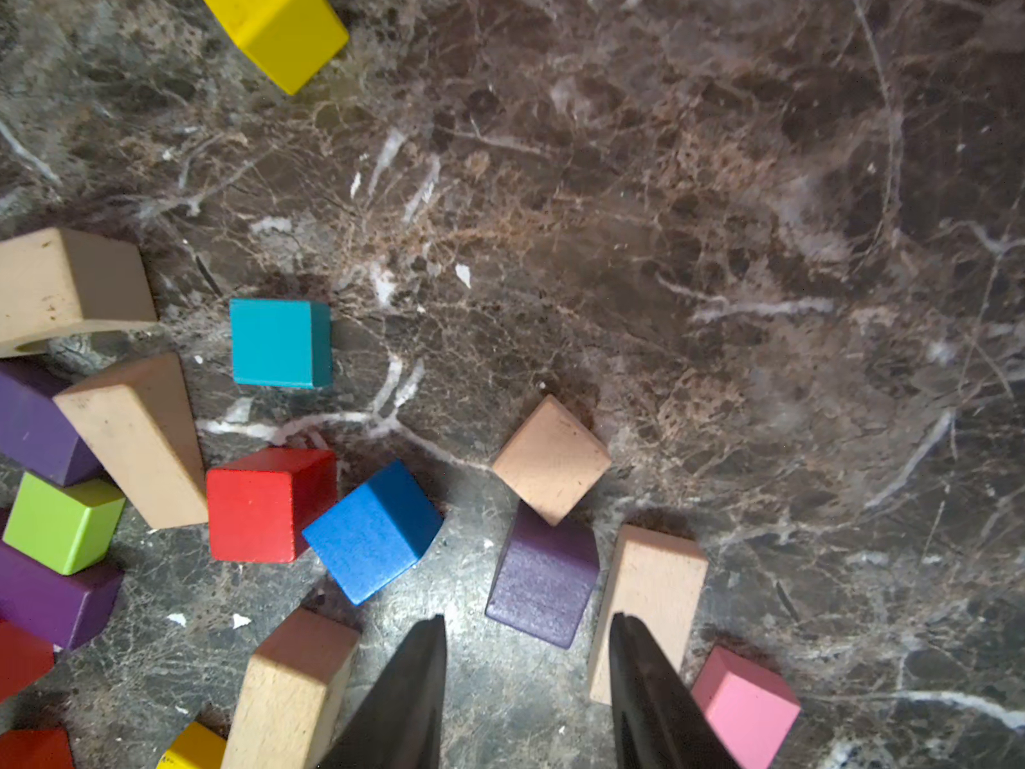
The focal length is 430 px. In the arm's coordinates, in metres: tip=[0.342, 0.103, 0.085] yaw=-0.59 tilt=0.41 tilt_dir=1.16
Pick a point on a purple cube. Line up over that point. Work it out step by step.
Purple cube: pixel (542, 578)
Going straight down, the gripper lands at: (534, 558)
Offset right in the image ≈ 0.003 m
Offset up in the image ≈ -0.006 m
Image right, in the arm's axes = (cos(yaw), sin(yaw)) = (cos(-0.59), sin(-0.59)) = (0.831, -0.556)
Image up, in the arm's axes = (-sin(yaw), cos(yaw)) = (0.556, 0.831)
Move = offset right × image right + offset up × image up = 0.003 × (0.831, -0.556) + (-0.006) × (0.556, 0.831) = (-0.001, -0.007) m
New position = tip + move = (0.342, 0.103) + (-0.001, -0.007) = (0.341, 0.096) m
Distance to move = √((-0.001)² + (-0.007)²) = 0.007 m
Already lined up (within 0.02 m)? 0.007 < 0.02, so yes
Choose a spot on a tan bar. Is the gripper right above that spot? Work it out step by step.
Tan bar: pixel (649, 602)
Going straight down, the gripper lands at: (534, 558)
Offset right in the image ≈ 0.039 m
Offset up in the image ≈ -0.019 m
Image right, in the arm's axes = (cos(yaw), sin(yaw)) = (cos(-0.59), sin(-0.59)) = (0.831, -0.556)
Image up, in the arm's axes = (-sin(yaw), cos(yaw)) = (0.556, 0.831)
Move = offset right × image right + offset up × image up = 0.039 × (0.831, -0.556) + (-0.019) × (0.556, 0.831) = (0.022, -0.037) m
New position = tip + move = (0.342, 0.103) + (0.022, -0.037) = (0.364, 0.066) m
Distance to move = √(0.022² + (-0.037)²) = 0.043 m
Lined up (within 0.02 m)? 0.043 ≥ 0.02, so no
